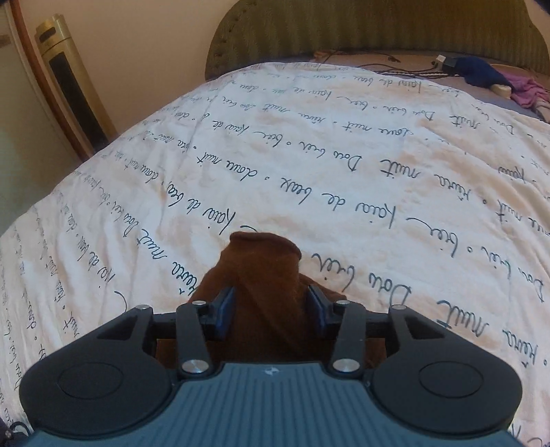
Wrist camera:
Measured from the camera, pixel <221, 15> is 65 cm away.
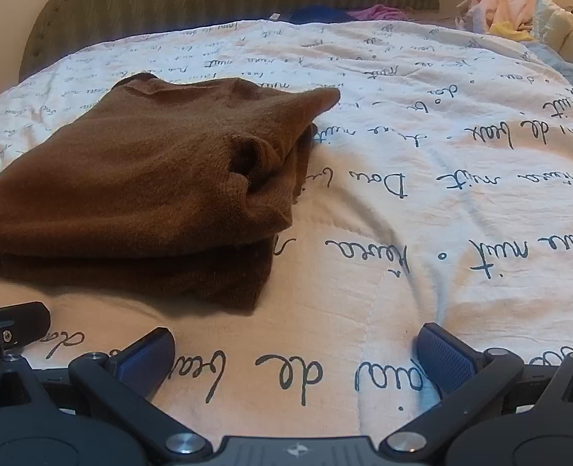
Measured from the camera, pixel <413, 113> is 30 cm away.
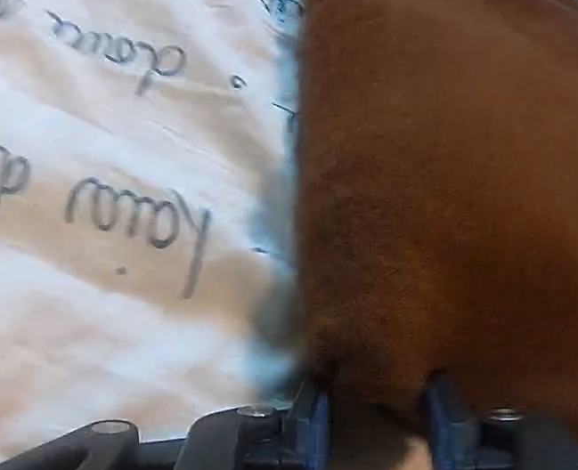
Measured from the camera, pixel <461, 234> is 15 cm away.
